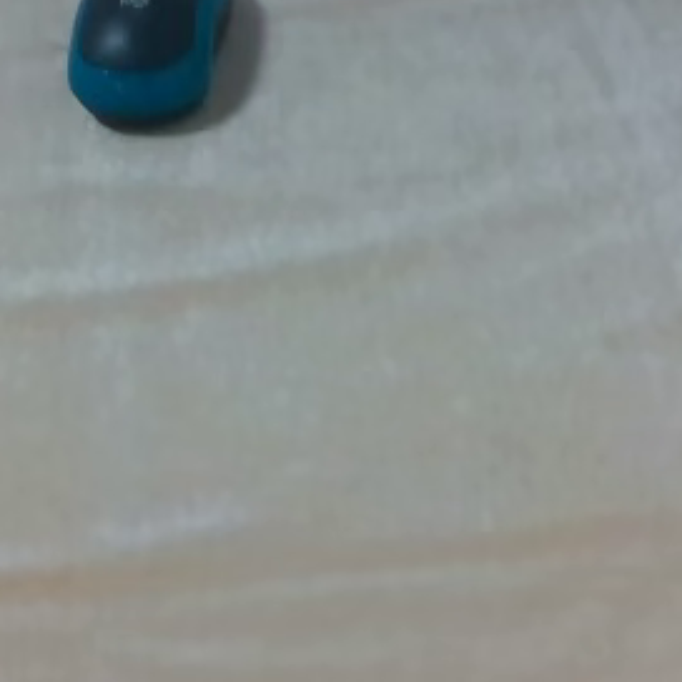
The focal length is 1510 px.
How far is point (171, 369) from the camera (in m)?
0.483
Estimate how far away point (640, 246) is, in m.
0.503
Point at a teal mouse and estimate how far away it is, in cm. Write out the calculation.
Pixel: (149, 31)
Edges: (77, 18), (215, 55)
Size in pixels = √((215 - 77)² + (55 - 18)²) = 143 px
Actual size ≈ 5.3 cm
Distance from the camera = focal length · actual size / size in pixels = 1510 · 5.3 / 143 = 56.0 cm
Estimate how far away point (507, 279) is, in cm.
49.7
